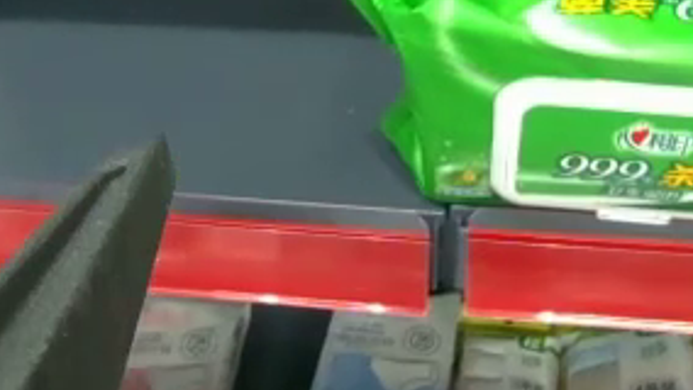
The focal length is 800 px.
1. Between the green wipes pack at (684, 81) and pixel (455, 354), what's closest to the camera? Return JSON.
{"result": "green wipes pack at (684, 81)"}
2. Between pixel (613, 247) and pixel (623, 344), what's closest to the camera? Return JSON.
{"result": "pixel (613, 247)"}
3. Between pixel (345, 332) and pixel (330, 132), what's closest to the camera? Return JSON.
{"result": "pixel (330, 132)"}
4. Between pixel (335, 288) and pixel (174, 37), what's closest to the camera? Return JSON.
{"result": "pixel (335, 288)"}
